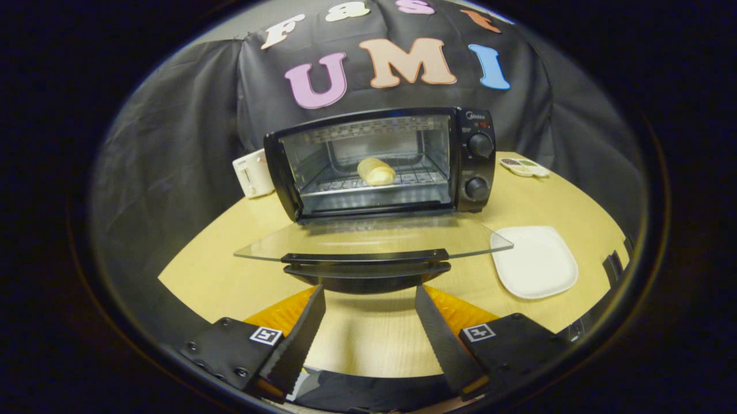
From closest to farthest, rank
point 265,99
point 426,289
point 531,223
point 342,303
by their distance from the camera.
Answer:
point 426,289, point 342,303, point 531,223, point 265,99

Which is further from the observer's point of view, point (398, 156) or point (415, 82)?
point (415, 82)

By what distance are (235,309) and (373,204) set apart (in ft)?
0.998

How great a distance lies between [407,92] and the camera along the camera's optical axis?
0.575 meters

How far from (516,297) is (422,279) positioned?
0.143 m

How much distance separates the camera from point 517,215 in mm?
290

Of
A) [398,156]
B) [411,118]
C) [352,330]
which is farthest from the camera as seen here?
[398,156]

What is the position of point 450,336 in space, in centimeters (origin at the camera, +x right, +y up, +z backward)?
(3.7, -6.8, -6.7)

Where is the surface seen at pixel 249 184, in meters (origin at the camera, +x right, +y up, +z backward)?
(-0.420, 0.117, -0.535)

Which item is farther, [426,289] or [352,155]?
[352,155]

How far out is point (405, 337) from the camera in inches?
5.77

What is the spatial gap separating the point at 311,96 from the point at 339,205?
2.208 ft

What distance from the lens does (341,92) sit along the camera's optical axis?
1.985 ft

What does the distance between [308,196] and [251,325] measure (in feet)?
0.873

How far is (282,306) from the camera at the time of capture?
0.331 feet

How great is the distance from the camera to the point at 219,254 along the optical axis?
302mm

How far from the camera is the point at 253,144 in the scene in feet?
2.581

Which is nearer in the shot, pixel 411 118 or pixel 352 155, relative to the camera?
pixel 411 118

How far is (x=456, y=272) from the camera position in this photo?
0.693 feet

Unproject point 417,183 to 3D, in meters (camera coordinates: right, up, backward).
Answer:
(0.073, 0.060, -0.301)

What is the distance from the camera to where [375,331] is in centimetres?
15.8

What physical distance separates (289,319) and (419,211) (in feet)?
0.882

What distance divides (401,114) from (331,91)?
0.624m
